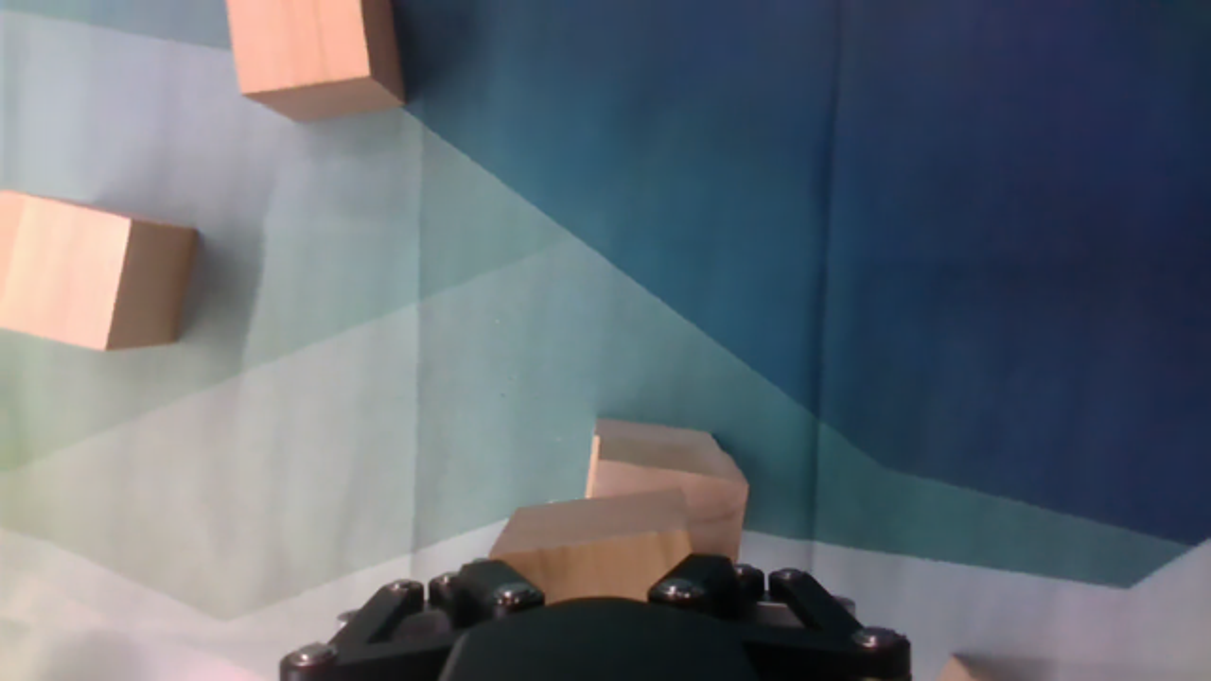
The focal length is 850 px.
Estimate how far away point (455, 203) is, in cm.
43.4
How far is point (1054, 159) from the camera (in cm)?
42.9
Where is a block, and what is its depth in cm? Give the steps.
Position in the image: (95, 263)
Endpoints: (72, 342), (100, 213)
Span in pixels = √((100 - 72)² + (342 - 213)²) = 132 px
Real span ≈ 5.9 cm
Depth = focal length × real span / span in pixels = 850 × 5.9 / 132 = 38.0 cm
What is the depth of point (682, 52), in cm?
42.9
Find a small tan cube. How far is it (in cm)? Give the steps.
Position in the image: (649, 456)
Endpoints: (589, 474), (746, 500)
Span in pixels = √((746 - 589)² + (500 - 474)²) = 159 px
Real span ≈ 6.0 cm
Depth = focal length × real span / span in pixels = 850 × 6.0 / 159 = 32.1 cm
